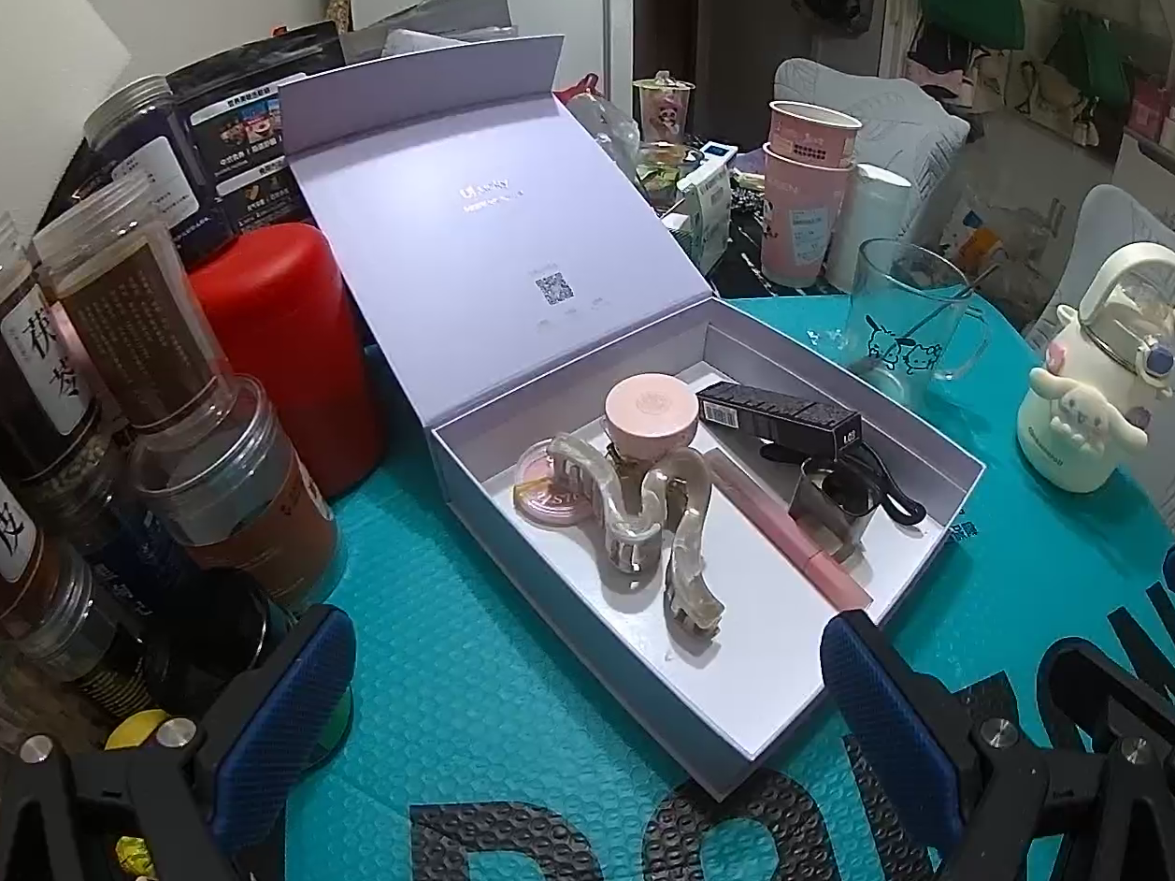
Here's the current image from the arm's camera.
Suppose a toss meant for the round pink compact at (650,412) hit the red canister at (276,302) instead. Did it go wide to the right or left of the target, as seen by the camera?
left
From the camera's view, which side of the red canister at (276,302) faces away from the round pink compact at (650,412), right or left, so a sideways reach there won't hit the round pink compact at (650,412)?
left
